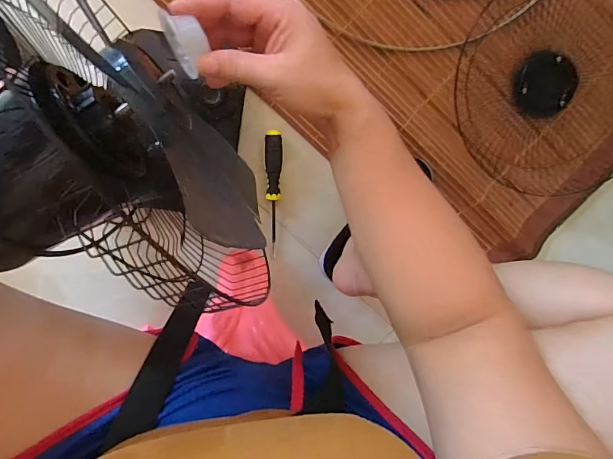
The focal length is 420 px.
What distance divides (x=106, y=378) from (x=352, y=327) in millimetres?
430

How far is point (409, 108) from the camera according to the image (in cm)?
65.6

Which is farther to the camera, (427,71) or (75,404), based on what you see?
(427,71)

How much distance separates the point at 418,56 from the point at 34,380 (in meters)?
0.629

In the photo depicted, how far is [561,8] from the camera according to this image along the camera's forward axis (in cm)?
64.5

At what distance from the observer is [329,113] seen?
297mm

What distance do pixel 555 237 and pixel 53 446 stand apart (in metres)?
0.772

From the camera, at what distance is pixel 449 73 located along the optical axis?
644 mm

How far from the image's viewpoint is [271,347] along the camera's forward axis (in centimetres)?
55.5

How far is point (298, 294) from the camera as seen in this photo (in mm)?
708

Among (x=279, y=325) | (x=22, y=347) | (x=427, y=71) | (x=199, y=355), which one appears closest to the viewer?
(x=22, y=347)

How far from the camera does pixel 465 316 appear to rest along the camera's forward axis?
0.307 metres

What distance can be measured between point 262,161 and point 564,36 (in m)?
0.514

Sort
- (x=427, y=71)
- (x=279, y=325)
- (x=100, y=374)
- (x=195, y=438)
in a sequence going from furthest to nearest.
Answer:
(x=427, y=71), (x=279, y=325), (x=100, y=374), (x=195, y=438)

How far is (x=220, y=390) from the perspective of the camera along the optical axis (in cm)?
39.4

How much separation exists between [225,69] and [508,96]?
55.6 cm

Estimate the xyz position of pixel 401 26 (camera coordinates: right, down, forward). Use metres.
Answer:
(0.145, -0.314, 0.627)

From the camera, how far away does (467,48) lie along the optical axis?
0.641m

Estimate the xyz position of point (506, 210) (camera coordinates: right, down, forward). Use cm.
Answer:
(32.0, -3.6, 70.7)

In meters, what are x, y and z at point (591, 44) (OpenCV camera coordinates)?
(0.451, -0.297, 0.676)

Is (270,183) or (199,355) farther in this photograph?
(270,183)

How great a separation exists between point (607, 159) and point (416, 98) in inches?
13.43

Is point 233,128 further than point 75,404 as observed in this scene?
Yes
